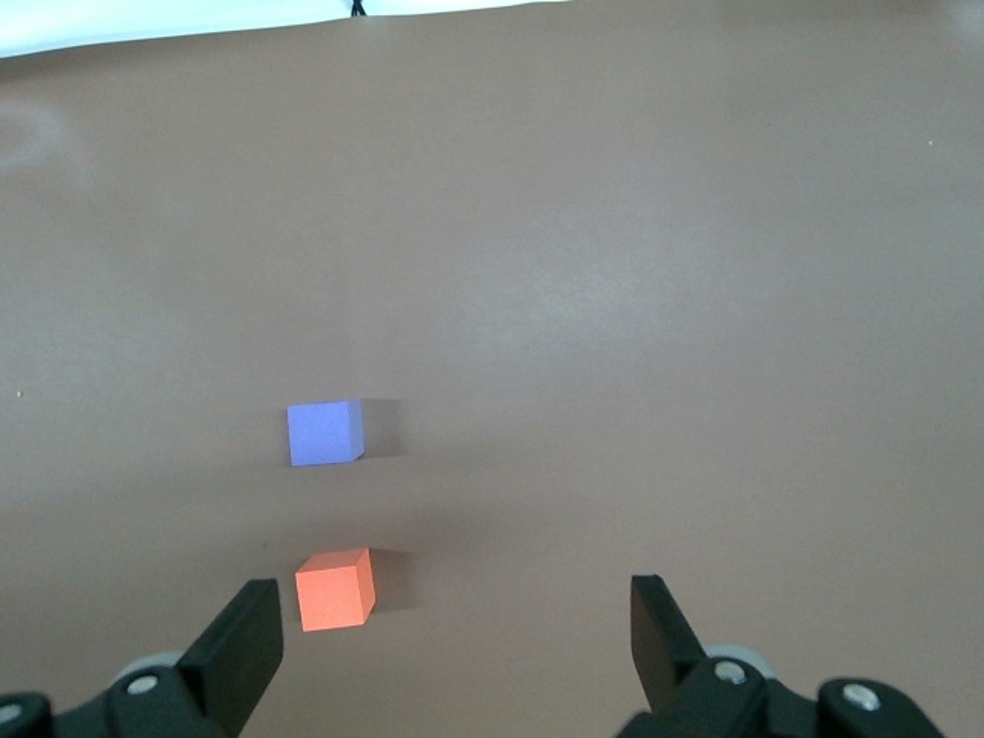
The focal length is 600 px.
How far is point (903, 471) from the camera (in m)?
0.65
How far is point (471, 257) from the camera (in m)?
0.64
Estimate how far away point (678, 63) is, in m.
0.63
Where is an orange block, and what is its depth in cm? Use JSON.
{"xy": [335, 592], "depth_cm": 59.1}
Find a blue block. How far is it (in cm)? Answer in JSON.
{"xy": [323, 429], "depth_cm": 58.2}
